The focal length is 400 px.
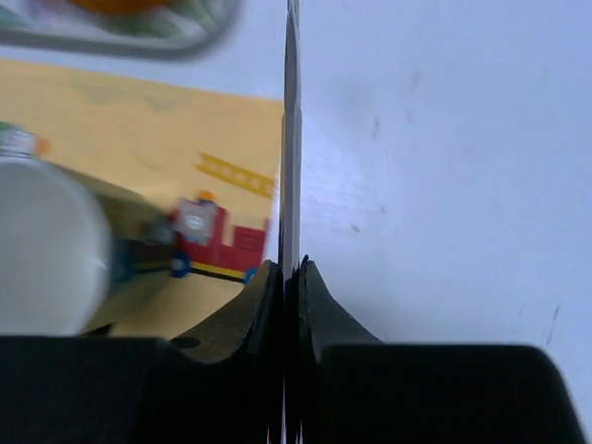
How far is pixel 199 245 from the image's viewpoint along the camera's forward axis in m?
0.265

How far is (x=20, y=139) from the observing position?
0.910ft

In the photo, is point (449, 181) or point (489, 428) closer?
point (489, 428)

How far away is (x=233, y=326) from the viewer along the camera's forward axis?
8.6 cm

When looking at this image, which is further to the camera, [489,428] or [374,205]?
[374,205]

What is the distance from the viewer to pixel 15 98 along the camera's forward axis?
0.915 ft

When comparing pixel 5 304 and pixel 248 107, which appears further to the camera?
pixel 248 107

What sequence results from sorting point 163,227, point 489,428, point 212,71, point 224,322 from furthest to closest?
point 212,71 → point 163,227 → point 224,322 → point 489,428

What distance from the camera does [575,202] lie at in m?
0.253

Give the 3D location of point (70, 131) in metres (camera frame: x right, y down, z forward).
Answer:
(-0.155, -0.062, 0.275)

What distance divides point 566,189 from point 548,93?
0.212 feet

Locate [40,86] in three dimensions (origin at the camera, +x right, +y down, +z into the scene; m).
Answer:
(-0.177, -0.093, 0.278)

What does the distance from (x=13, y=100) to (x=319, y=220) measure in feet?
0.747

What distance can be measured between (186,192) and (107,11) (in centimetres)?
13.5

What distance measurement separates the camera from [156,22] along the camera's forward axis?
0.272 m

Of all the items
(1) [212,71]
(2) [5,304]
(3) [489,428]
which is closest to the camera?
(3) [489,428]

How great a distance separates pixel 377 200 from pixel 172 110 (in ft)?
0.495

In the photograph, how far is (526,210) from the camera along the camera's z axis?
0.254 m

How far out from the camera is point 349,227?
26.0cm

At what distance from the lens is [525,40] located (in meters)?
0.261

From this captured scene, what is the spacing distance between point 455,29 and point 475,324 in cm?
19.6

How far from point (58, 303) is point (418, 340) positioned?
7.99 inches

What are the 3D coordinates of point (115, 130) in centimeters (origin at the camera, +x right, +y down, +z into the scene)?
(-12.3, -6.2, 27.3)
